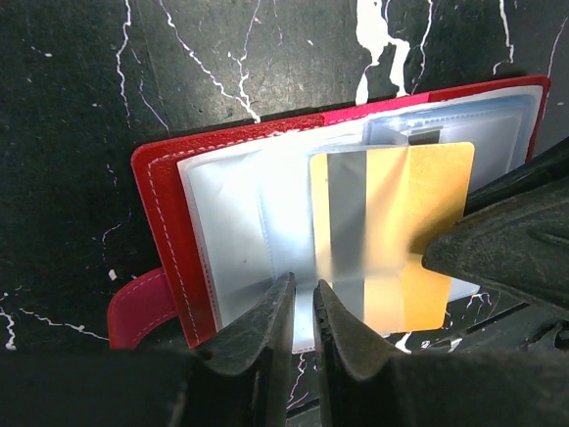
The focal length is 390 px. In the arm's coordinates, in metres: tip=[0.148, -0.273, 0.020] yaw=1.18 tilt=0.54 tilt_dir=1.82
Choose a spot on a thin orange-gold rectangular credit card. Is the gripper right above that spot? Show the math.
Thin orange-gold rectangular credit card: pixel (382, 201)
Spot straight below the gripper: (301, 286)
Gap right in the image ≈ 0.026 m
Gap up in the image ≈ 0.036 m
Image right, in the arm's axes = (cos(yaw), sin(yaw)) = (cos(1.18), sin(1.18)) = (0.381, 0.925)
Image up, in the arm's axes = (-sin(yaw), cos(yaw)) = (-0.925, 0.381)
Move = gap right × image right + gap up × image up = 0.026 × (0.381, 0.925) + 0.036 × (-0.925, 0.381) = (-0.023, 0.038) m
New position = tip + move = (0.148, -0.273) + (-0.023, 0.038) = (0.125, -0.235) m
Distance to move = √((-0.023)² + 0.038²) = 0.044 m
Lined up (within 0.02 m)? 0.044 ≥ 0.02, so no
